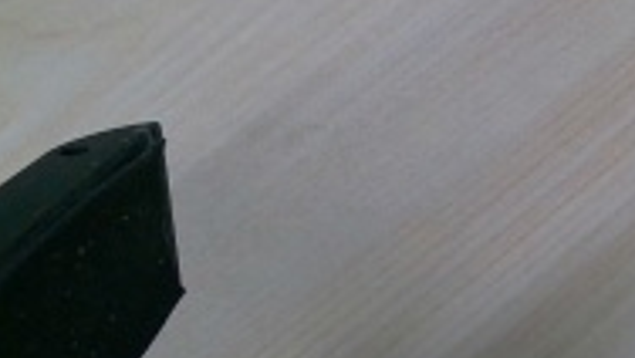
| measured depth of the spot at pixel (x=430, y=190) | 14.7cm |
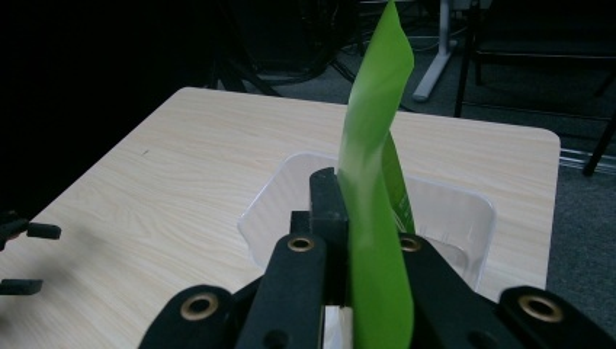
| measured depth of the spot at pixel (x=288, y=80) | 191.0cm |
